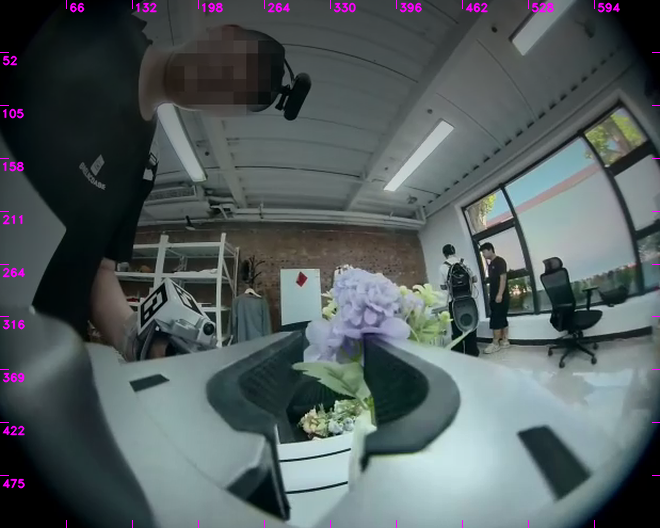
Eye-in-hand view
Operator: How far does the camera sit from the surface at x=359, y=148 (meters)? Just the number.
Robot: 1.77
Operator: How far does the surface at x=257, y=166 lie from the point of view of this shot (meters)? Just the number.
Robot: 1.92
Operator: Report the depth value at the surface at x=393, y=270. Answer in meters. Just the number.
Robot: 3.15
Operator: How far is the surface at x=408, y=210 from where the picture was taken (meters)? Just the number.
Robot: 3.34
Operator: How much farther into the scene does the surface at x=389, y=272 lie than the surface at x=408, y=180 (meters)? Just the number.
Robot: 0.76
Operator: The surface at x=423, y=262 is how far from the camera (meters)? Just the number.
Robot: 3.37
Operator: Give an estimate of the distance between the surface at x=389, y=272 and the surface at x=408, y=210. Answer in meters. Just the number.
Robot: 1.54
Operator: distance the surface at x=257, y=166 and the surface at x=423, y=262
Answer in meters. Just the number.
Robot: 3.72
